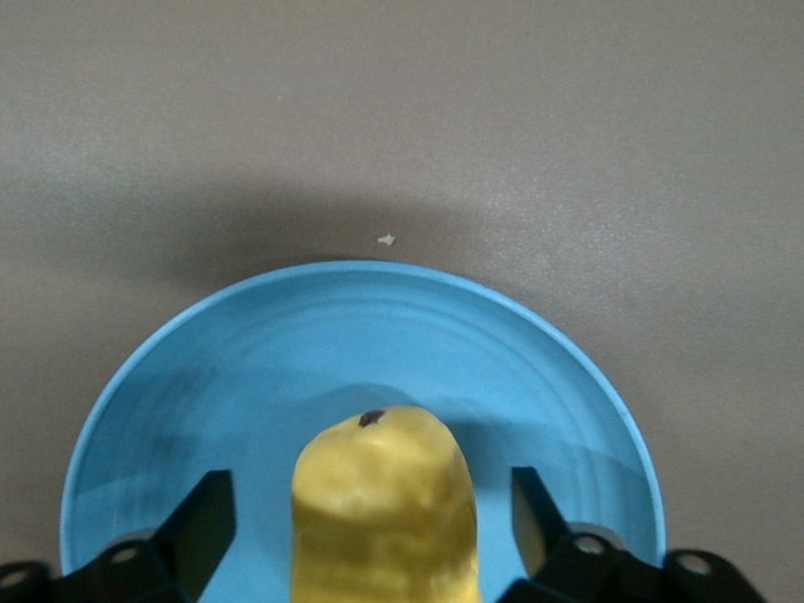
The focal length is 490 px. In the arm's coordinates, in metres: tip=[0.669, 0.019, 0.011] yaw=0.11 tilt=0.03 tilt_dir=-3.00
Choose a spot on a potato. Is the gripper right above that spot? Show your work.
Potato: pixel (383, 508)
Spot straight below the gripper: (373, 480)
Gap right in the image ≈ 0.006 m
Gap up in the image ≈ 0.009 m (as if seen from straight overhead; perspective puts the point's pixel below the landing spot)
Image right, in the arm's axes = (cos(yaw), sin(yaw)) = (cos(0.11), sin(0.11)) = (0.994, 0.110)
Image up, in the arm's axes = (-sin(yaw), cos(yaw)) = (-0.110, 0.994)
Move = gap right × image right + gap up × image up = 0.006 × (0.994, 0.110) + 0.009 × (-0.110, 0.994) = (0.005, 0.010) m
Target = tip + move = (0.669, 0.019) + (0.005, 0.010) = (0.674, 0.029) m
Length of the move = √(0.005² + 0.010²) = 0.011 m
Lined up (within 0.02 m)? 0.011 < 0.02, so yes
